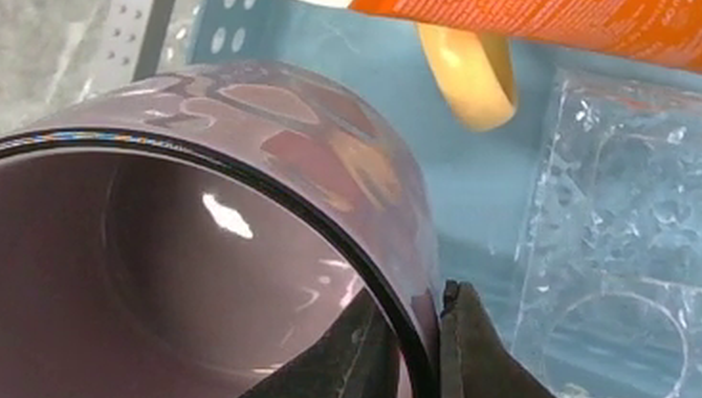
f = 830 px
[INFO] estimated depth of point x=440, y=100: 11.5 in.
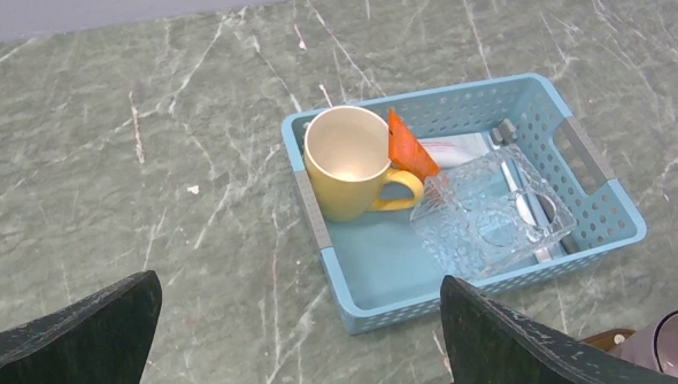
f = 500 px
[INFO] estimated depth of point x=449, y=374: 17.5 in.
